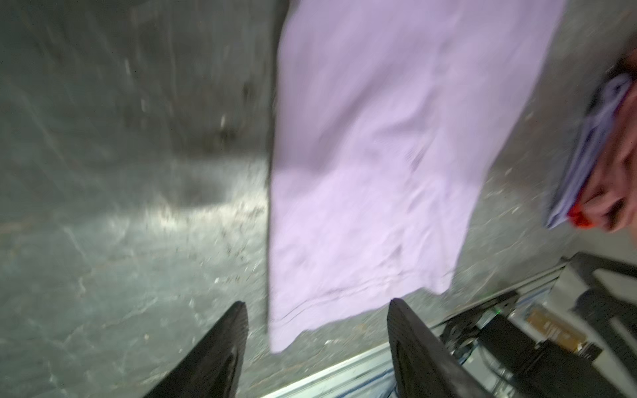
In the actual world, the spot at (179, 252) is how far from the spot at (163, 354)?
3.0 in.
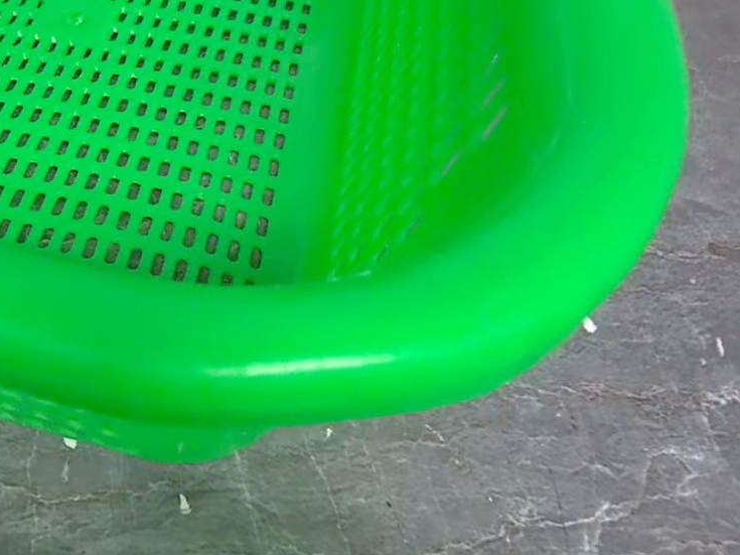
In the actual world, the spot at (525, 110) is how far from the spot at (607, 380)?
4.8 in.
